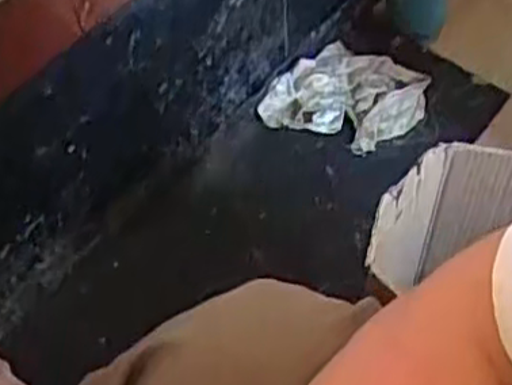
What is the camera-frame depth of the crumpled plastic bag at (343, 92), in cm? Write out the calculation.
Opposite edges: (276, 77), (421, 120)
Real size across the line of sight ≈ 18.8 cm
Apparent size = √((421 − 276)² + (120 − 77)²) = 151 px
Focal length ≈ 860 px
Depth = focal length × real size / apparent size = 860 × 18.8 / 151 = 107.1 cm
